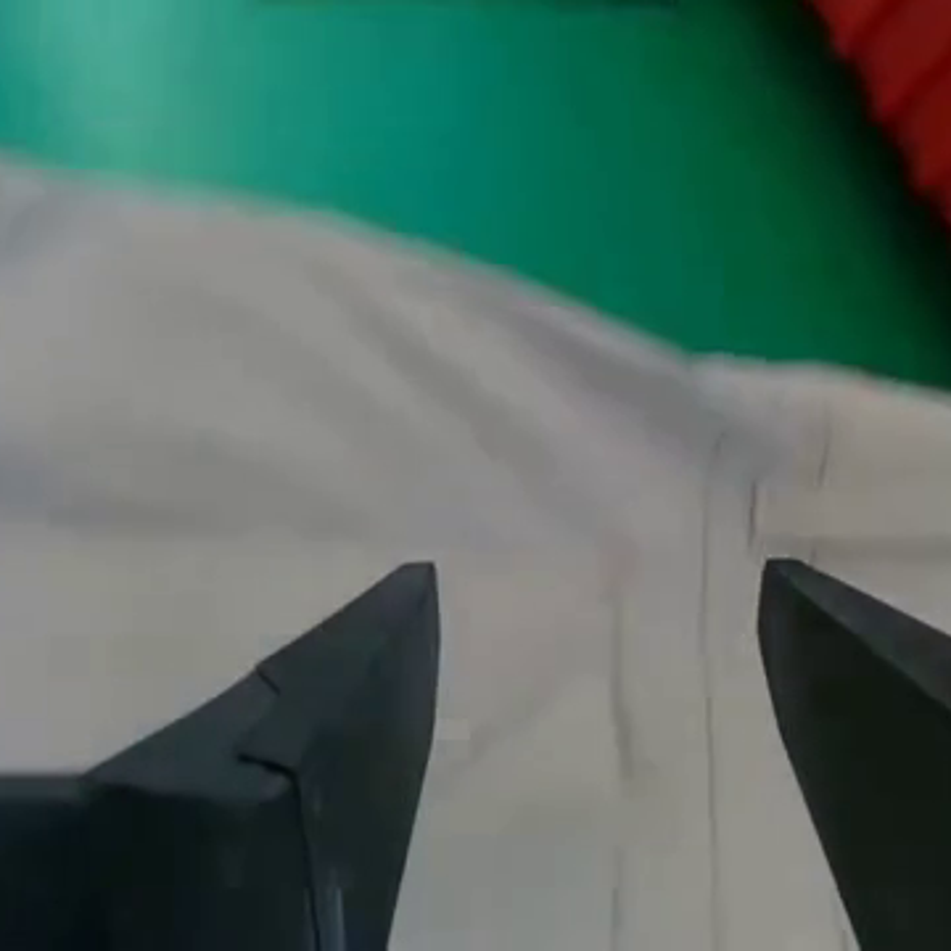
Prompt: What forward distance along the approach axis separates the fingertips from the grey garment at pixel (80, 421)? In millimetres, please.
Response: 88 mm in the pointing direction.

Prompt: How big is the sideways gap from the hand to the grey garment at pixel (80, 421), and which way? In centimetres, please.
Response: For the grey garment at pixel (80, 421): 10.8 cm to the left.

